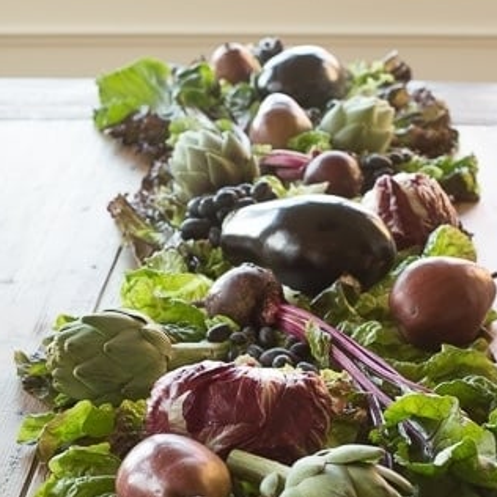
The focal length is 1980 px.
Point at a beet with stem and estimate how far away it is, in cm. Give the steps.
Position in the image: (293, 320)
Endpoints: (220, 276), (430, 439)
Apparent size = √((430 − 220)² + (439 − 276)²) = 266 px
Physical size ≈ 22.7 cm
Distance = focal length × physical size / apparent size = 1980 × 22.7 / 266 = 169.0 cm
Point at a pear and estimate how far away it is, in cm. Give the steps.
Position in the image: (441, 301)
Endpoints: (392, 316), (494, 285)
Apparent size = √((494 − 392)² + (316 − 285)²) = 107 px
Physical size ≈ 9.2 cm
Distance = focal length × physical size / apparent size = 1980 × 9.2 / 107 = 170.2 cm
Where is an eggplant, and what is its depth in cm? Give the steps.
Position in the image: (310, 241)
Endpoints: (220, 231), (395, 250)
Apparent size = √((395 − 220)² + (250 − 231)²) = 176 px
Physical size ≈ 15.9 cm
Distance = focal length × physical size / apparent size = 1980 × 15.9 / 176 = 178.9 cm
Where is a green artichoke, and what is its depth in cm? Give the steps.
Position in the image: (115, 356)
Endpoints: (46, 362), (224, 346)
Apparent size = √((224 − 46)² + (362 − 346)²) = 179 px
Physical size ≈ 14.4 cm
Distance = focal length × physical size / apparent size = 1980 × 14.4 / 179 = 159.3 cm
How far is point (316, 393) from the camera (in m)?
1.52
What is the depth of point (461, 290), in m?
1.71
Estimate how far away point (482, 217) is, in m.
2.11
